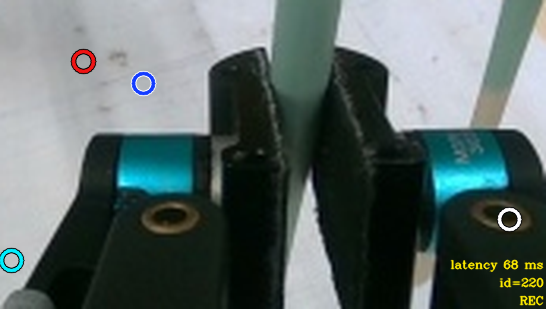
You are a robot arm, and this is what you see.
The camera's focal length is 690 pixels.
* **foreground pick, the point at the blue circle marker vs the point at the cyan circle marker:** the point at the cyan circle marker
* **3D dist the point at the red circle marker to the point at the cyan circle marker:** 18.3 cm
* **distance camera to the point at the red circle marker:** 56.9 cm
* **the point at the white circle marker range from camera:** 7.3 cm
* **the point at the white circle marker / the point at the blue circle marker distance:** 50.3 cm
